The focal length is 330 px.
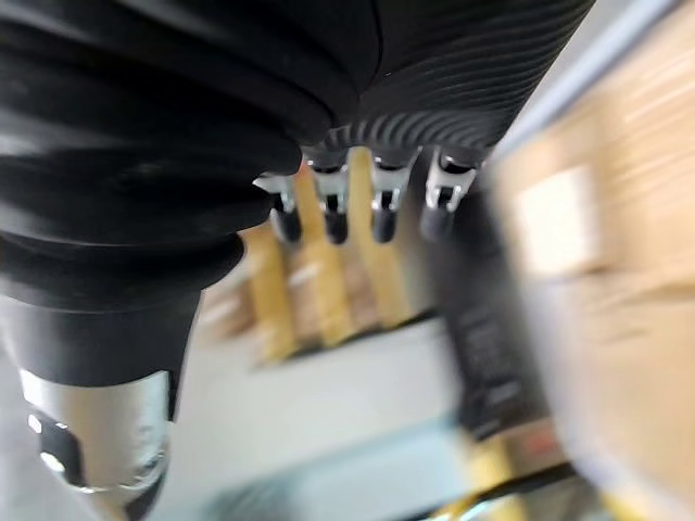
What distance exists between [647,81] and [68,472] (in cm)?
42.0

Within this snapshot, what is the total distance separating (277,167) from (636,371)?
0.478 m

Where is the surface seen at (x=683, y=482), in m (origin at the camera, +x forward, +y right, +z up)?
(0.330, 0.357, -0.218)

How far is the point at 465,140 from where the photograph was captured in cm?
8.9

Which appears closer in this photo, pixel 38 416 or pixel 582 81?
pixel 38 416

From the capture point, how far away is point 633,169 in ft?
1.002

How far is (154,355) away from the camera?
0.065 metres

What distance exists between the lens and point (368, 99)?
2.79 inches

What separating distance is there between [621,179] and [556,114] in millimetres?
115

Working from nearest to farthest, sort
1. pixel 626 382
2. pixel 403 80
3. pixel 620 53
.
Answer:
pixel 403 80 < pixel 620 53 < pixel 626 382

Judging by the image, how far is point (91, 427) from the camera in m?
0.066

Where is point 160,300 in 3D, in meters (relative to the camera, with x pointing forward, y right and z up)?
(0.057, -0.032, -0.005)

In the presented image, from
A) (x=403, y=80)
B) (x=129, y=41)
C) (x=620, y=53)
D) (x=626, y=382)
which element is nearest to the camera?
(x=129, y=41)

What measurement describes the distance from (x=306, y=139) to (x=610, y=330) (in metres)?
0.483

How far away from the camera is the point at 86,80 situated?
0.039 meters

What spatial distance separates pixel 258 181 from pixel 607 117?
37.0 cm

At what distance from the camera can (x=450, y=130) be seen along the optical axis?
0.084m

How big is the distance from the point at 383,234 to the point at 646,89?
286 mm

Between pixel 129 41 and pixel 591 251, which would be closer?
pixel 129 41

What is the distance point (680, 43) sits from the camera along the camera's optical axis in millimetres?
231

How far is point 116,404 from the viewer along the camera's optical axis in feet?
0.216

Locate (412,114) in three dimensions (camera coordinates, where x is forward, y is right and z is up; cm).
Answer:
(7.7, 1.7, 3.7)

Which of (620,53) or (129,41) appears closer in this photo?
(129,41)
